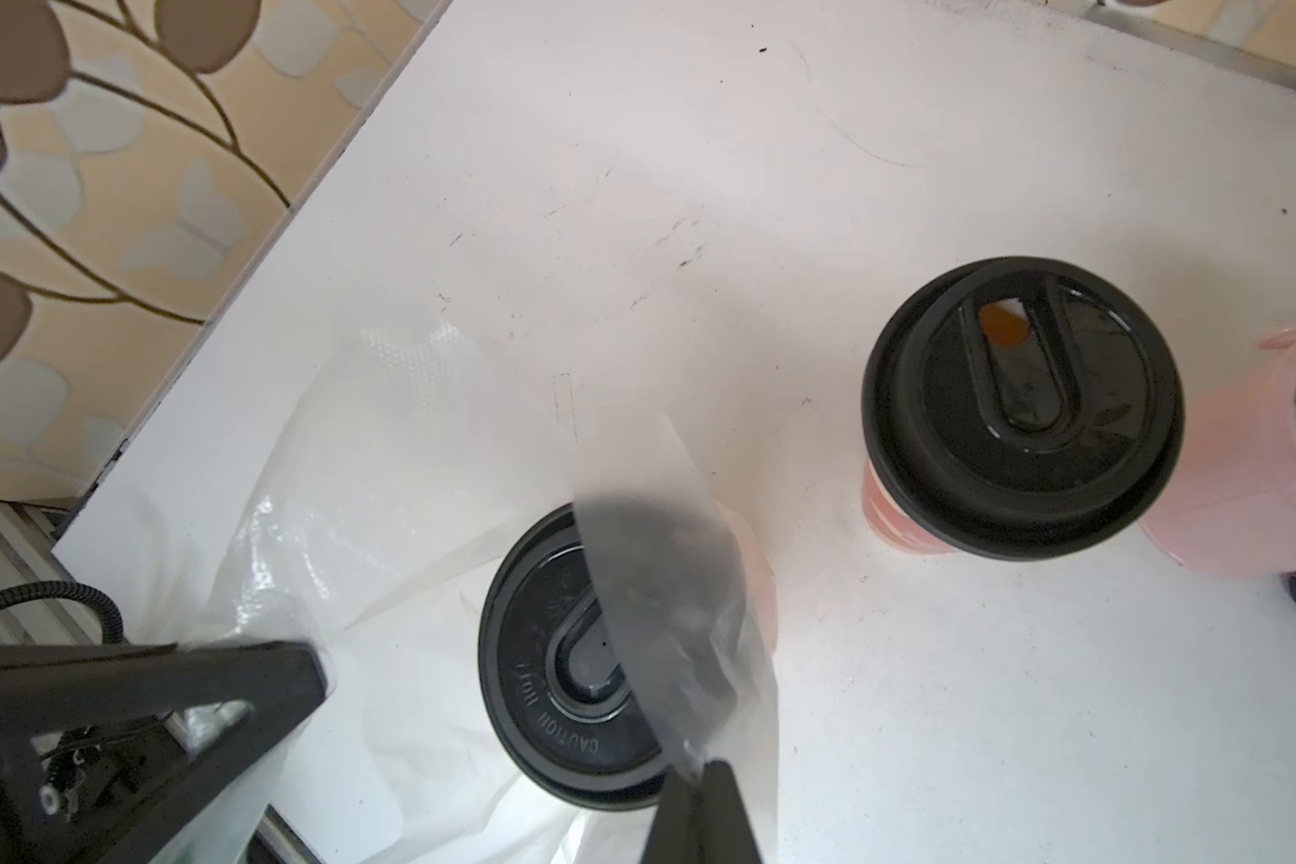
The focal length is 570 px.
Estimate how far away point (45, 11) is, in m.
0.362
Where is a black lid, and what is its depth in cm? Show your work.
Location: (1021, 388)
Endpoints: (1022, 258), (1022, 558)
Apparent size = 558 − 258 = 300 px
True size ≈ 8.1 cm
Distance from the camera = focal length × true size ÷ apparent size = 570 × 8.1 ÷ 300 = 15.4 cm
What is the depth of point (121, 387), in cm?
49.3
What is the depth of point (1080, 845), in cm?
28.4
